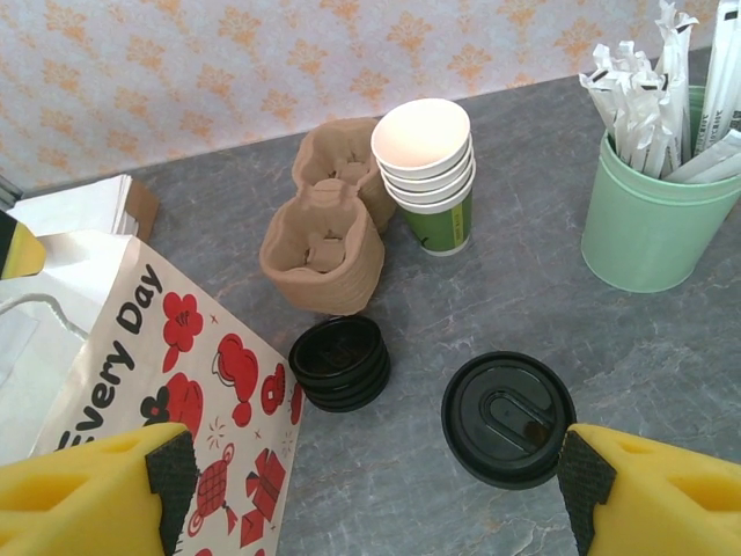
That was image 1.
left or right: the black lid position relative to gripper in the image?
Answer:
Right
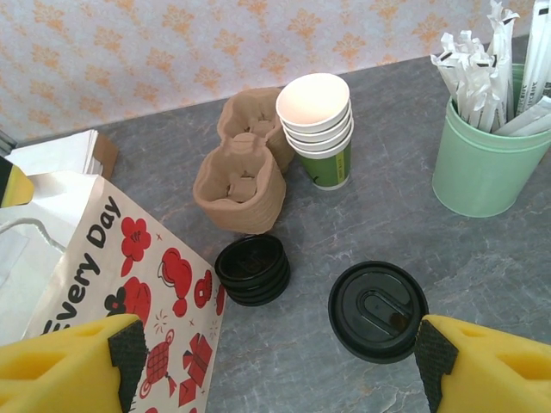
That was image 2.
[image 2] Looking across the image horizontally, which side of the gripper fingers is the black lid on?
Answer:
Right
